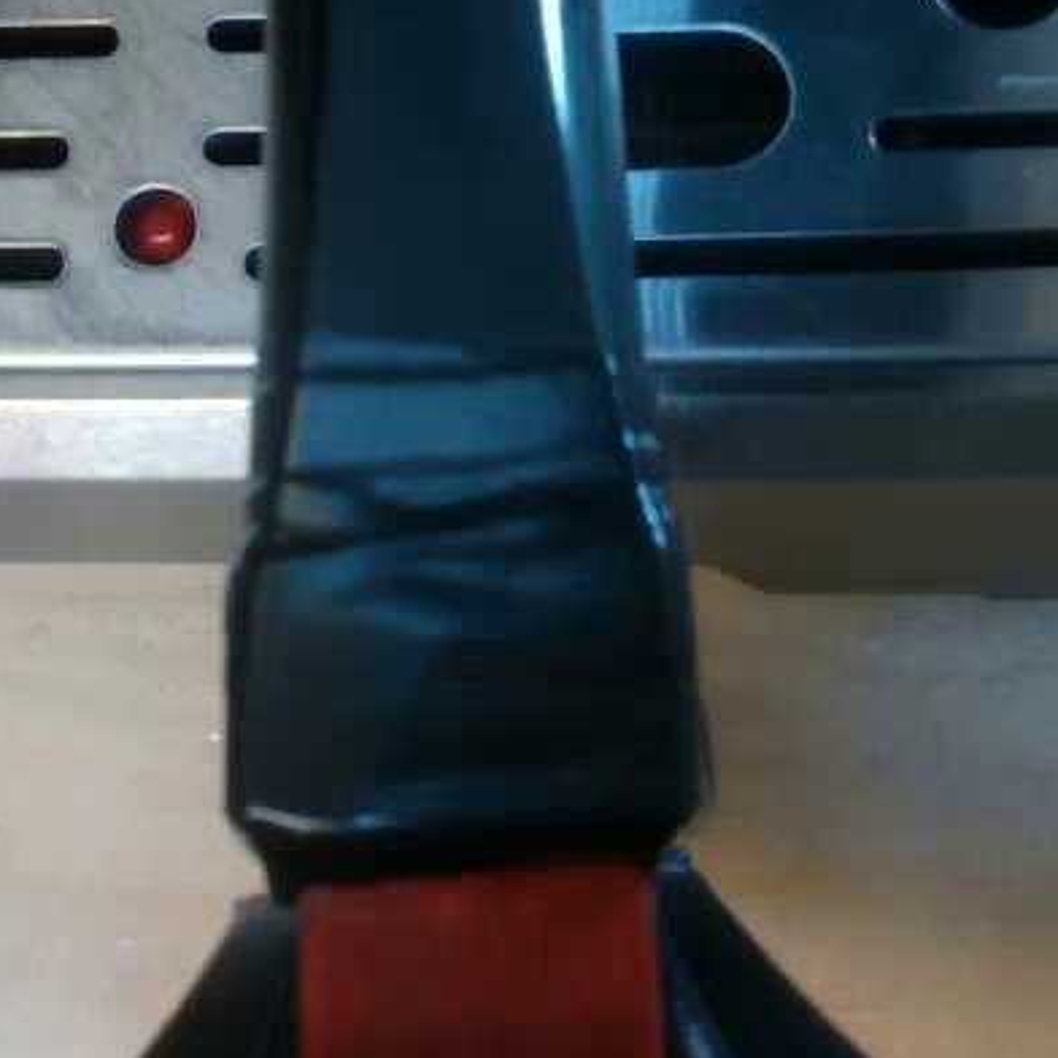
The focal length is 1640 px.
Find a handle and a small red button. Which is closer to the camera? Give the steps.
Handle: pixel (460, 349), depth ~ 9.6 cm
Small red button: pixel (152, 219), depth ~ 22.0 cm
Depths: 9.6 < 22.0
Answer: handle
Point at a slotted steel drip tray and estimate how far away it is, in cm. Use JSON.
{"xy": [905, 241], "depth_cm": 21.2}
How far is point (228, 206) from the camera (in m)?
0.220
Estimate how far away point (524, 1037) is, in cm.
8.8
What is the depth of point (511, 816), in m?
0.091
